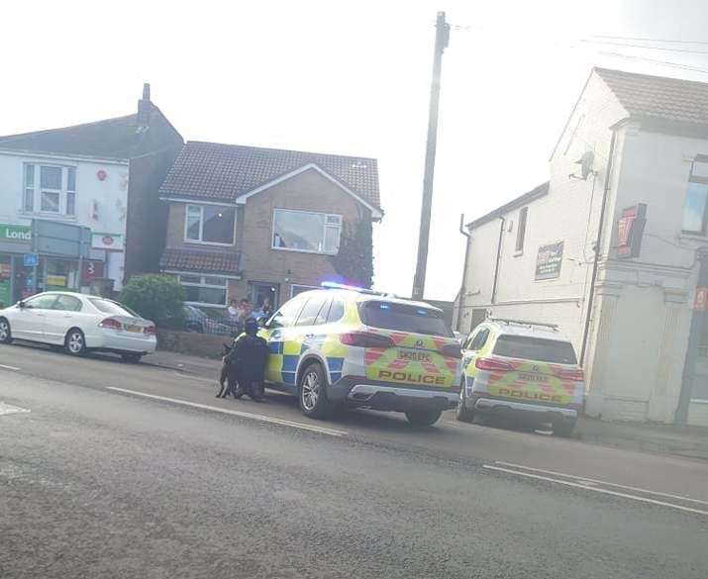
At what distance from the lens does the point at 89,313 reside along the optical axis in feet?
43.1

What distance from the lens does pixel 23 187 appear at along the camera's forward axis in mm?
23375

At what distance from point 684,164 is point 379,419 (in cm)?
929

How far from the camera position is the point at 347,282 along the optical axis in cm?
2305

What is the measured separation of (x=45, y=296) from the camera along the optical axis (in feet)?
46.1

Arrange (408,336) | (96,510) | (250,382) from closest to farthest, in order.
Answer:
(96,510) < (408,336) < (250,382)

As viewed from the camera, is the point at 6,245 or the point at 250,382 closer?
the point at 250,382

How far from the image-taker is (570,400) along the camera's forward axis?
9.81m

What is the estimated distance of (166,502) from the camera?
14.0 feet

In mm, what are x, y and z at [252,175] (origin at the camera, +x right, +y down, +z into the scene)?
(-4288, -4834, 25391)

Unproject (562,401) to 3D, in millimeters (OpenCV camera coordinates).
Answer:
(3414, 1828, 9773)

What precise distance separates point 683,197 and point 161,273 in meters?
17.6

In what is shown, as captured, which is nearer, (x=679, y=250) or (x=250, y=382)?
(x=250, y=382)

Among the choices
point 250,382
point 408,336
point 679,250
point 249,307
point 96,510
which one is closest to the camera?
point 96,510

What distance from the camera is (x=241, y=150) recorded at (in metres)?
27.0

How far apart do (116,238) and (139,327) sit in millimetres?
11002

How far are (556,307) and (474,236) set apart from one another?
918cm

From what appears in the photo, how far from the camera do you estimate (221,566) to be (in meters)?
3.37

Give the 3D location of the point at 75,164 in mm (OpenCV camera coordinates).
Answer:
(-10853, -4866, 23328)

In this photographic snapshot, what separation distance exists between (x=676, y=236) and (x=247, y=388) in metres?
9.88

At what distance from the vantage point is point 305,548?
12.1 feet

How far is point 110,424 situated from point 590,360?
10.2 meters

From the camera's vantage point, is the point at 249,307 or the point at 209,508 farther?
the point at 249,307
